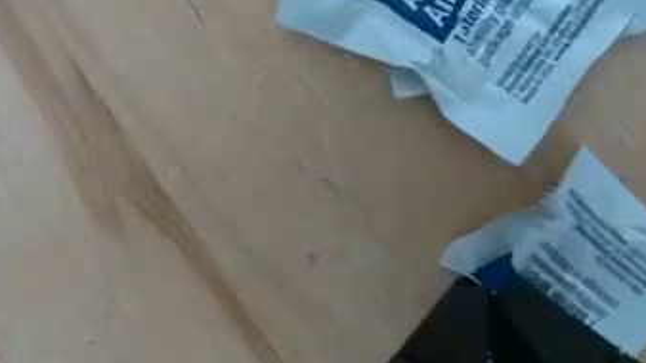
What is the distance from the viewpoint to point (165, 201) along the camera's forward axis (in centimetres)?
10.8

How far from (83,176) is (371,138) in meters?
0.05

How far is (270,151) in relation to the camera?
10.3cm

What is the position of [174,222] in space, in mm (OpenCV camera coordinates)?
(-24, 7, 108)

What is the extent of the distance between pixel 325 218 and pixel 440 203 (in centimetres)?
1.9

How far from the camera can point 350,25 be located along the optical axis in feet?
0.31

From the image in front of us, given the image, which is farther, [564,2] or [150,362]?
[150,362]

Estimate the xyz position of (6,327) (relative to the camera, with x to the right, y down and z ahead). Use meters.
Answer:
(-0.054, 0.025, 0.116)

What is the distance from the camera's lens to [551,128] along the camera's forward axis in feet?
0.31

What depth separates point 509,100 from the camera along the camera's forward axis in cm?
9.4

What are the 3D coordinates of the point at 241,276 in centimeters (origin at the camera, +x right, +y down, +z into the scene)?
(-1.3, 1.6, 10.8)

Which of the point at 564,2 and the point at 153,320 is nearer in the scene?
the point at 564,2

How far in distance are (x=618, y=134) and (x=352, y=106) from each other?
0.142 feet

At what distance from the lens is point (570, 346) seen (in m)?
0.07

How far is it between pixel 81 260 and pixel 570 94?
86mm

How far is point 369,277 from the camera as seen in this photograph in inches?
4.12

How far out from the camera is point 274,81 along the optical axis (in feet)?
0.33

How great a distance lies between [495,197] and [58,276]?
75 mm

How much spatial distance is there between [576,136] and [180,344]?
0.08m

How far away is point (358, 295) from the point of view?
0.10 m
